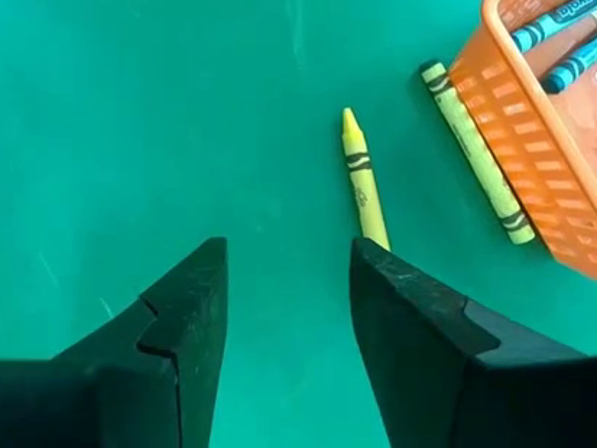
Lining up with the yellow crayon seen at (353, 138) — what's the left/right and up/down move for the gripper? Give it in cm. Right: 2.8 centimetres; up: 1.0 centimetres.
Does the end effector need a leftward or rightward shift to align with the yellow-green crayon seen at (489, 174)? Right.
wrist view, how much up or down to line the jaws with the orange basket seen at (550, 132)? Give it in cm. Up: 2.3 centimetres.
If the gripper moves 1 centimetre in the direction it points, is it still short of the orange basket, or not? Yes.
